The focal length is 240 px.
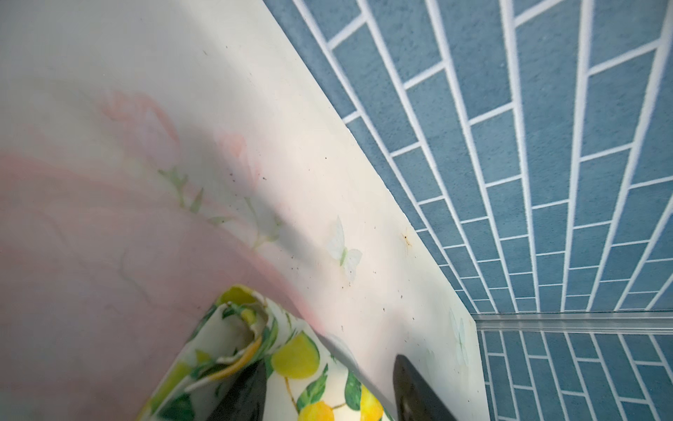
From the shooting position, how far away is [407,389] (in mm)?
74

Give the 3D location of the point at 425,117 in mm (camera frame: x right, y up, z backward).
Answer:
(95, 100, -232)

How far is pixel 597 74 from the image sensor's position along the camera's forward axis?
0.587 ft

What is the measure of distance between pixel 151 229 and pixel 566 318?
0.767 meters

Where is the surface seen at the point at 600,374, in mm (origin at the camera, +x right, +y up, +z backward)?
(537, -269, -463)

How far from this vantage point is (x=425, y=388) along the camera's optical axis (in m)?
0.073

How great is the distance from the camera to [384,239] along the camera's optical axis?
0.784 feet

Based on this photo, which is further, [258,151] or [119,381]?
[258,151]

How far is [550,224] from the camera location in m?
0.326

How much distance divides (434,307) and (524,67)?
0.270 meters

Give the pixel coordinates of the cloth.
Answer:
(291, 357)

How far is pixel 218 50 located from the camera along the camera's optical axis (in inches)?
4.63

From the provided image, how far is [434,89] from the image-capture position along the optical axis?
0.683ft

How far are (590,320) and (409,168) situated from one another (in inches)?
22.40

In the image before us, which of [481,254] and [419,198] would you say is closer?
[419,198]

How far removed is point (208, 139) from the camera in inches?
4.09

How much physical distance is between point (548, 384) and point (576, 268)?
26.9 centimetres
